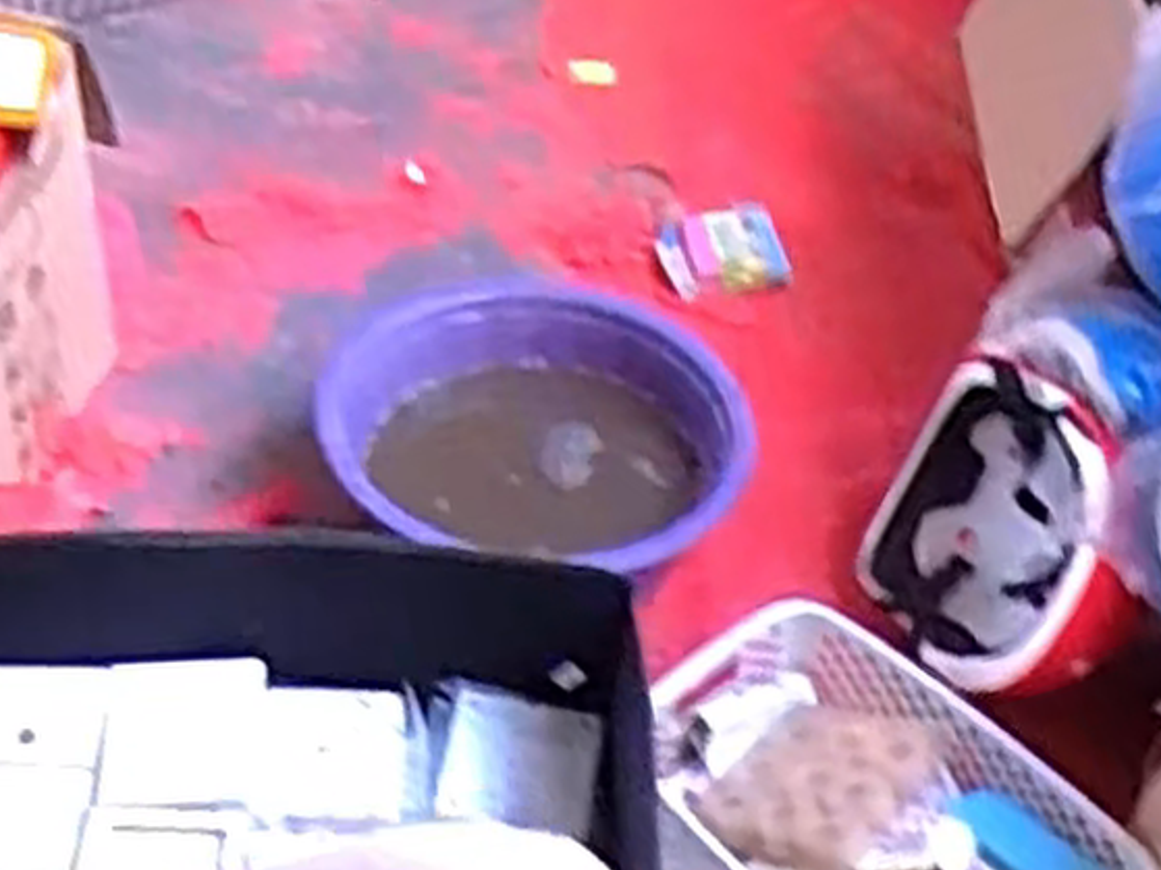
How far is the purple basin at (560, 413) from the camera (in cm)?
117.8
